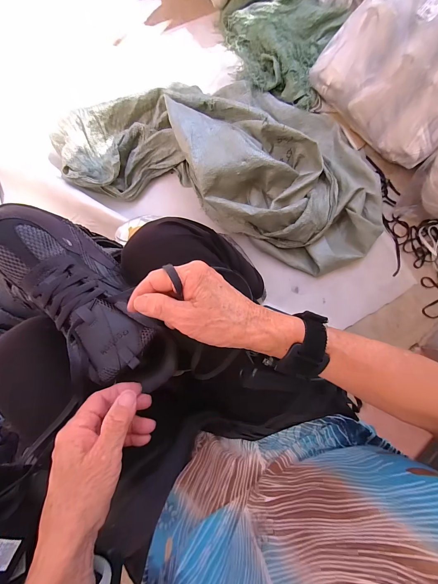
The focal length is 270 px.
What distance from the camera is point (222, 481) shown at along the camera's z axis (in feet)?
0.956

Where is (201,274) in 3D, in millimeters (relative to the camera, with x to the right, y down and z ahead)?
(-14, -15, 225)

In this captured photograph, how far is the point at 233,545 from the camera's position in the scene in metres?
0.247

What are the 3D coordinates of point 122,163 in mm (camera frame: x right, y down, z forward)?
(-253, -336, 699)

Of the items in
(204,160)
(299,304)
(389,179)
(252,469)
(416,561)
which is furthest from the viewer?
(389,179)

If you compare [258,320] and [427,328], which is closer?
[258,320]

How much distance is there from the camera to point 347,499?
0.738 ft

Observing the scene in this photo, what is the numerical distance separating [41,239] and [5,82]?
29.71 inches

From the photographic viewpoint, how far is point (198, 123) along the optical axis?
0.652 m

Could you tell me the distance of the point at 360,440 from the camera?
31.4cm

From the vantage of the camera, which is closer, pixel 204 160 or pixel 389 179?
pixel 204 160

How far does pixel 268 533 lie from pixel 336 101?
0.979m

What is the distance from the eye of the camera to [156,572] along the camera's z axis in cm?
28.3

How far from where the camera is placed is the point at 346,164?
76.7cm

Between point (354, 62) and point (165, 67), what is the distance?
21.43 inches

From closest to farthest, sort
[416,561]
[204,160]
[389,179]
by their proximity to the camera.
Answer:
[416,561]
[204,160]
[389,179]

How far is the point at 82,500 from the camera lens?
0.196 meters

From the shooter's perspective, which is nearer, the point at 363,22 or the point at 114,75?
the point at 363,22

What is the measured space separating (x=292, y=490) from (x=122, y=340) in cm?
21.4

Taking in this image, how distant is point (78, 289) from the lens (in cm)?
27.1

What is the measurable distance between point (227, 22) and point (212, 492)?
1159 mm

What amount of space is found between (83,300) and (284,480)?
0.872 feet

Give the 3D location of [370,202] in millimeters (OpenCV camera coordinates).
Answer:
(428, -254, 755)
